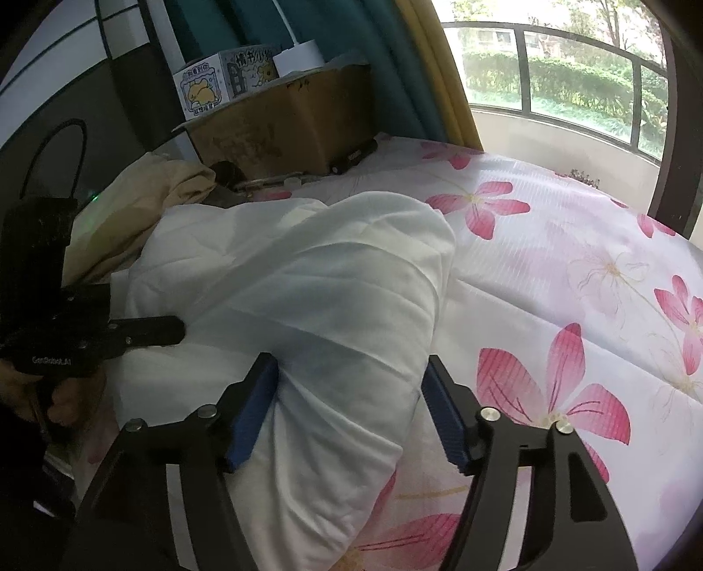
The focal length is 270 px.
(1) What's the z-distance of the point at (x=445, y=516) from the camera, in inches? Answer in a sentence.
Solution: The camera is 3.3 inches from the point at (x=445, y=516).
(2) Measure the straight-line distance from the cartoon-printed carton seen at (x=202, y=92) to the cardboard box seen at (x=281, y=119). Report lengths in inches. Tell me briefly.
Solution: Straight line: 7.6 inches.
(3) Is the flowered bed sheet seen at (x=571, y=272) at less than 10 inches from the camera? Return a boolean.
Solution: true
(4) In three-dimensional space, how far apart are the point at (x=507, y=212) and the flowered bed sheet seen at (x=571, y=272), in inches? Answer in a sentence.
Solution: It's about 3.3 inches.
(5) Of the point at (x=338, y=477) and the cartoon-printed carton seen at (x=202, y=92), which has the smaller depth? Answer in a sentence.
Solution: The point at (x=338, y=477) is closer to the camera.
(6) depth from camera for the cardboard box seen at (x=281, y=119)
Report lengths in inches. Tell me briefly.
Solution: About 10.5 inches.
